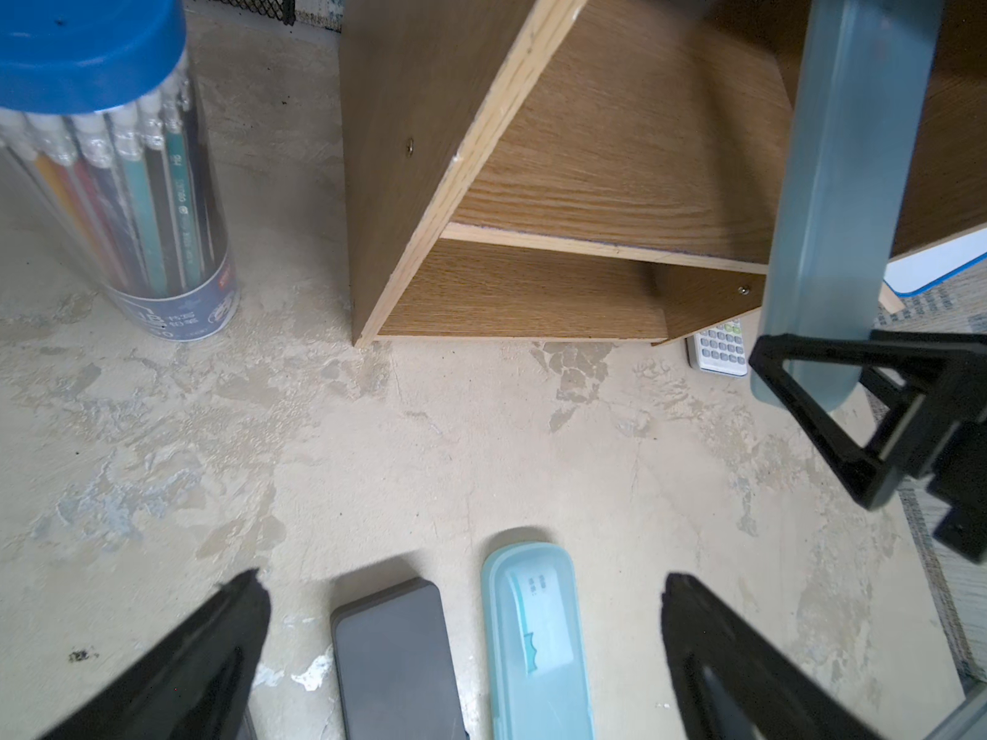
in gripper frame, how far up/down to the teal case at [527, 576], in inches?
The TCP, moving up or down in the gripper's own frame to center on the teal case at [527, 576], needs to go 7.2in down.
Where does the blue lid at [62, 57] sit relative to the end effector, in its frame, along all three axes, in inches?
Head 3.8in to the left, 4.1in up and 2.2in forward.
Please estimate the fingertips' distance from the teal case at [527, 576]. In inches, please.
Close to 9.3in.
